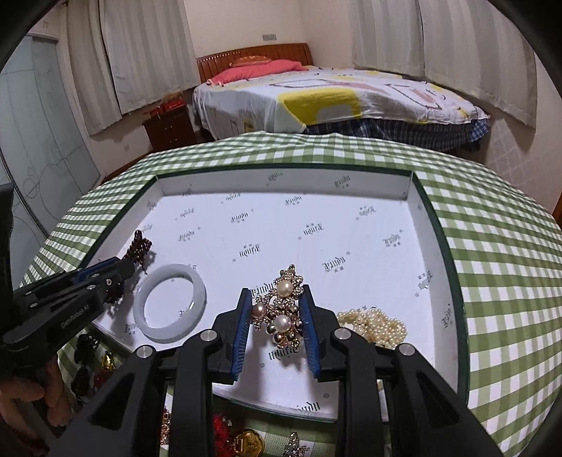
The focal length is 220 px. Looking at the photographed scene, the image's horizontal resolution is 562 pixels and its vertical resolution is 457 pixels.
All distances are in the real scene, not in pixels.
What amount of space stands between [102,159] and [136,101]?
0.801m

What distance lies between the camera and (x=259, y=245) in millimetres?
189

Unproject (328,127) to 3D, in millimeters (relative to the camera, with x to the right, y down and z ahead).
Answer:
(132, -273, 458)

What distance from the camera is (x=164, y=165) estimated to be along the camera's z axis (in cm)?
37.3

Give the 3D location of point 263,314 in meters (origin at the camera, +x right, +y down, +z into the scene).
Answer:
(-0.006, 0.041, 0.116)

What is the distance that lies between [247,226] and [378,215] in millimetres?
128

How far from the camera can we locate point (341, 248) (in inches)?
6.76

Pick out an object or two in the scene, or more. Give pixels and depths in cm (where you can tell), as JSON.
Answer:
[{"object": "gold pearl brooch", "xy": [281, 309], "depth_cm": 11.5}, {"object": "green checked bench", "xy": [491, 263]}]

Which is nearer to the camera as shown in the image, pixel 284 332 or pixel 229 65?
pixel 284 332

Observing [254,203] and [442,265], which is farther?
[254,203]

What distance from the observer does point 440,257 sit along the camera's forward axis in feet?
0.394

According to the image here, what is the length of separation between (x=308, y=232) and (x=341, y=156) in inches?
5.74

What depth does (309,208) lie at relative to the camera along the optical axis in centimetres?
21.2

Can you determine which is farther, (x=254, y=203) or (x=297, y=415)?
(x=254, y=203)

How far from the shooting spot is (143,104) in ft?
5.208

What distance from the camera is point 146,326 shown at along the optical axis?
0.468 ft

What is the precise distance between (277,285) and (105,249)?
21.5 centimetres

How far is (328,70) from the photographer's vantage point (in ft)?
4.842
